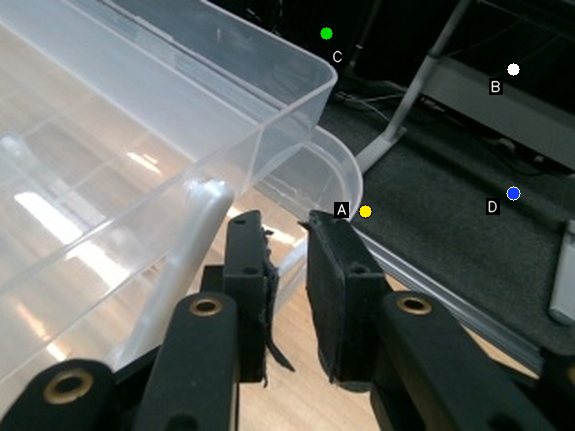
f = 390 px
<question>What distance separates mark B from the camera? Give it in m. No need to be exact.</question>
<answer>1.5 m.</answer>
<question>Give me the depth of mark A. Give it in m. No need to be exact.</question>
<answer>1.4 m.</answer>
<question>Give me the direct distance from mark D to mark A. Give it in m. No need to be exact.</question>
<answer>0.7 m.</answer>
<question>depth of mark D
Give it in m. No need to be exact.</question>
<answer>1.6 m.</answer>
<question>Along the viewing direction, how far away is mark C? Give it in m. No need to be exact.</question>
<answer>1.7 m.</answer>
